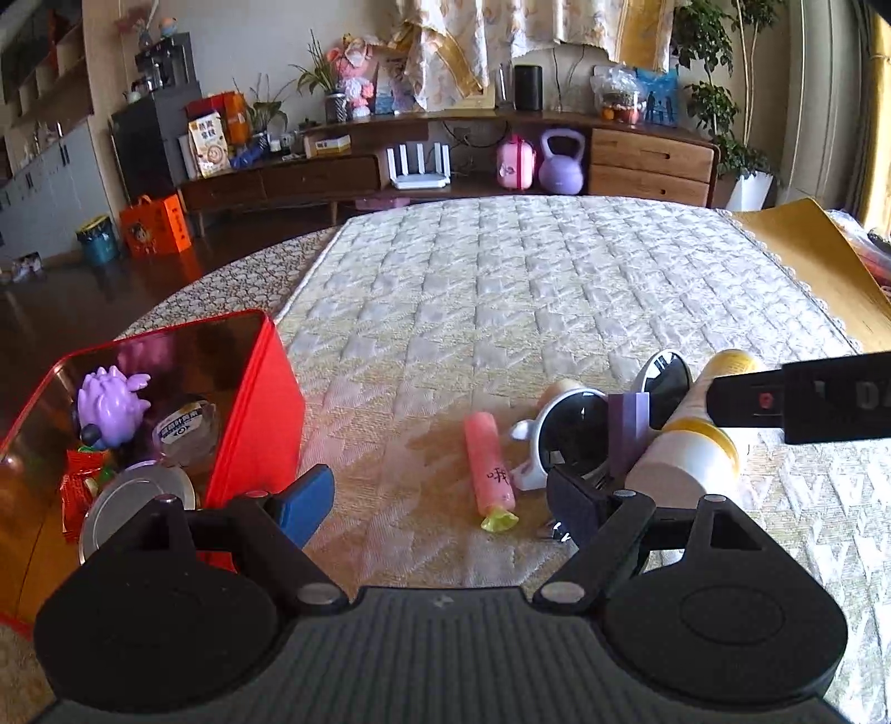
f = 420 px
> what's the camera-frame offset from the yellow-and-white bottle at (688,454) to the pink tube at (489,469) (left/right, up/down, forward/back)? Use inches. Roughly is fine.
3 in left, 0 in down, 2 in forward.
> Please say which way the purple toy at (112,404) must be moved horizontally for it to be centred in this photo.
Right.
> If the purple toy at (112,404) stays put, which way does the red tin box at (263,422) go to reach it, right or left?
Left.
